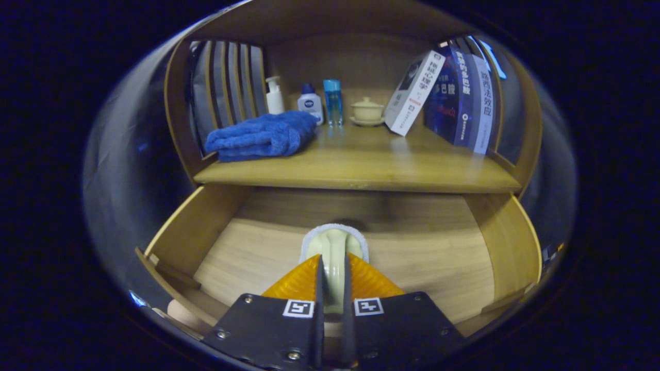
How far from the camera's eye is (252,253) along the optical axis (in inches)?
9.33

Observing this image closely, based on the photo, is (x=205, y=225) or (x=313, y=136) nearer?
(x=205, y=225)

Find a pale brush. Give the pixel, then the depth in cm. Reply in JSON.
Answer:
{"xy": [333, 247], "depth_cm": 13.5}

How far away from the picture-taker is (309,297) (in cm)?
7.6

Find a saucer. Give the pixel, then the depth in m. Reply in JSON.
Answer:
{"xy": [368, 123], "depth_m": 0.341}

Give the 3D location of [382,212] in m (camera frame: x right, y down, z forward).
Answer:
(0.086, 0.041, 0.293)

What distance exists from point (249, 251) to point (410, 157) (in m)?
0.30

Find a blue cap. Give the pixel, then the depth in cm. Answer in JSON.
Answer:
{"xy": [307, 88], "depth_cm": 33.5}

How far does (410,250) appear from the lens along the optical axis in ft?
0.73

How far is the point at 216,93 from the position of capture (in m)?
0.22

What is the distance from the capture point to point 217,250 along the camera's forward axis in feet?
0.79

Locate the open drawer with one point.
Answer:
(484, 267)

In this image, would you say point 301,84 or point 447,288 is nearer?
point 447,288

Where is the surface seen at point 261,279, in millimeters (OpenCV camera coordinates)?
(-107, 146, 198)

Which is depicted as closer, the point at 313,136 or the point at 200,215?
the point at 200,215

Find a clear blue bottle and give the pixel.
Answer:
(333, 102)

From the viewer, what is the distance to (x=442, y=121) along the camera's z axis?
0.28 meters

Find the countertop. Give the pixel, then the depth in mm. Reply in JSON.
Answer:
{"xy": [361, 167], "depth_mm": 196}

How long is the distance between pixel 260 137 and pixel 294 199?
0.17 meters

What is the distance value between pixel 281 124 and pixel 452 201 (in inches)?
14.07

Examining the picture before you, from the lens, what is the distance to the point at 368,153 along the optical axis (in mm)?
229

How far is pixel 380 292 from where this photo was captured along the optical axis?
7.9 cm

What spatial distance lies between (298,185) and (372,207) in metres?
0.16
